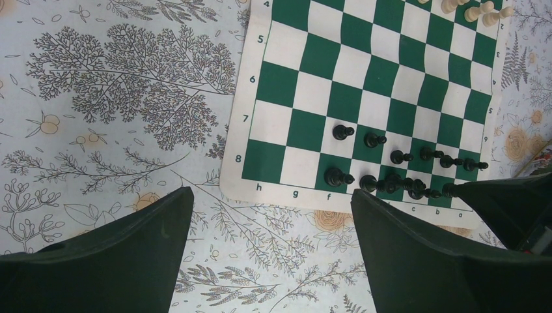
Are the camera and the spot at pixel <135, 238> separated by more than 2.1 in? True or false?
true
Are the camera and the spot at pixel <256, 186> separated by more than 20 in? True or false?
false
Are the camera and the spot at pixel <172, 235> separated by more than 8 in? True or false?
false
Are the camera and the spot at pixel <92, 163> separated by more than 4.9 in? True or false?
true
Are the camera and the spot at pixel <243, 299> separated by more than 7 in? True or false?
true
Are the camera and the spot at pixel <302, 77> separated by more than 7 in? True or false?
true
